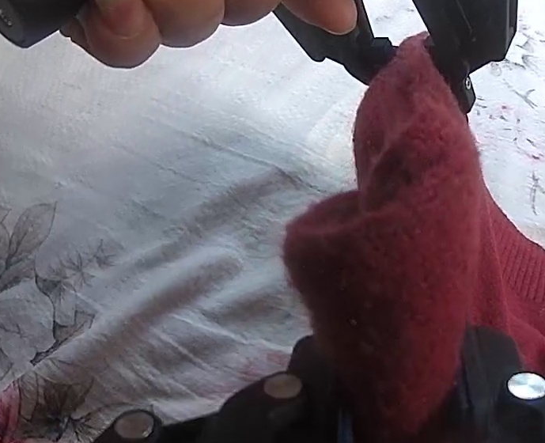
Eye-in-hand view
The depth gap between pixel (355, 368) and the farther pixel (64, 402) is 15.4cm.
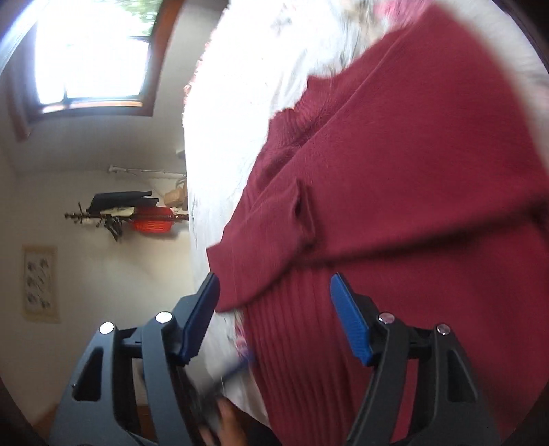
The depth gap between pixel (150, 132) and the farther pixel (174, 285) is 29.9cm.
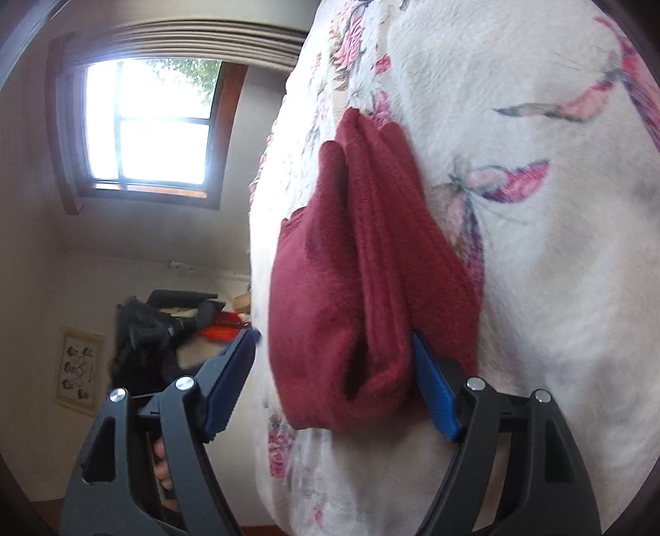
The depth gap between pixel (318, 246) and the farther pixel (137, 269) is 213.7cm.
